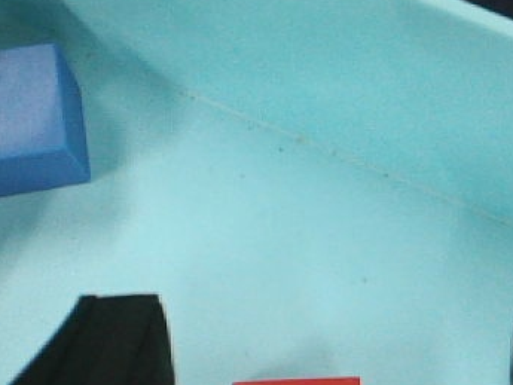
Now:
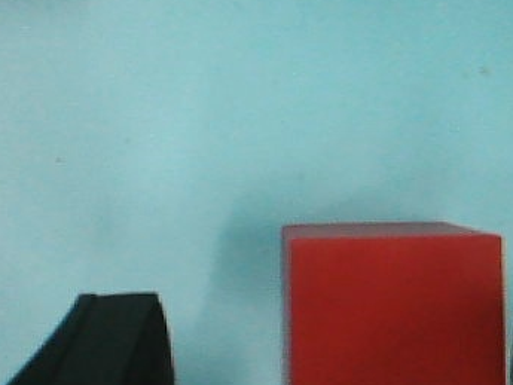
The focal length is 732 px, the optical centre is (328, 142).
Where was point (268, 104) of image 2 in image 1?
[225, 307]
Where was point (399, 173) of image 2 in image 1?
[310, 350]
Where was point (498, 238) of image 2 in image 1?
[357, 379]
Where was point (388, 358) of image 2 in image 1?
out of view
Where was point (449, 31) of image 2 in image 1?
[340, 257]
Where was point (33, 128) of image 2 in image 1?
hidden
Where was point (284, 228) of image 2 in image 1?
out of view
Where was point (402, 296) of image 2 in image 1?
out of view
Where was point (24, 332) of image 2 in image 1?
out of view
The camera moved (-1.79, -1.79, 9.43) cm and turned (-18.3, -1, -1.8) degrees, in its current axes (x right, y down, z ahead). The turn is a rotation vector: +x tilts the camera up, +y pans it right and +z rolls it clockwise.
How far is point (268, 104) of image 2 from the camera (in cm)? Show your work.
Match in image 1: (225, 307)
Lens distortion: small
Without the rotation = (225, 307) rotated by (18.3, 1, 1.8) degrees = (239, 67)
Disparity in y = 67 - 104 = -37 px
Pixels from centre = 67 - 142 = -75 px
Depth = (focal length * move down - pixels from centre * move ahead) / disparity = (732 * (-1.79) - (-75) * 9.43) / (-37) = (-1310.28 - (-707.25)) / (-37) = -603.03 / (-37) = 16.3 cm
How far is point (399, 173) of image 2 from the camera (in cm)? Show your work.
Match in image 1: (310, 350)
Lens distortion: small
Without the rotation = (310, 350) rotated by (18.3, 1, 1.8) degrees = (321, 110)
Disparity in x = 321 - 399 = -78 px
Pixels from centre = 321 - 328 = -7 px
Depth = (focal length * move right - pixels from centre * move ahead) / disparity = (732 * (-1.79) - (-7) * 9.43) / (-78) = (-1310.28 - (-66.01)) / (-78) = -1244.27 / (-78) = 16.0 cm
